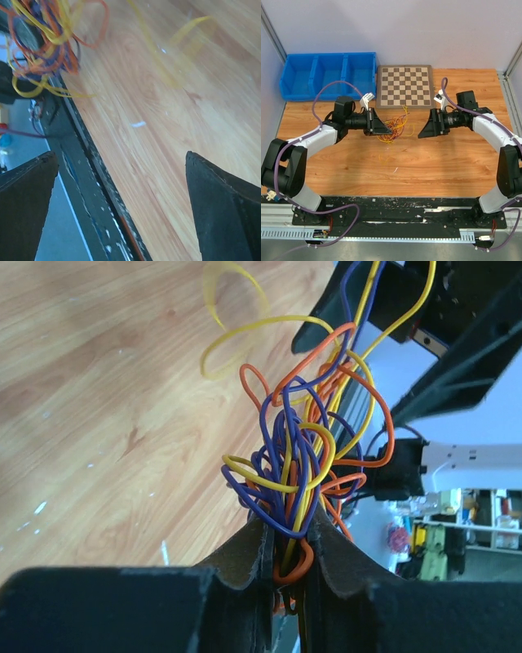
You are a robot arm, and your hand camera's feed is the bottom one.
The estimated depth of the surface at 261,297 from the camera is 41.1cm.
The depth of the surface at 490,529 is 403.5cm.
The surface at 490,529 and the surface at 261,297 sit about 470.7cm from each other.
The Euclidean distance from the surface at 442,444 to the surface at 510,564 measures 472.1cm.
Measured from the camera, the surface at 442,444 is 48.6cm away.
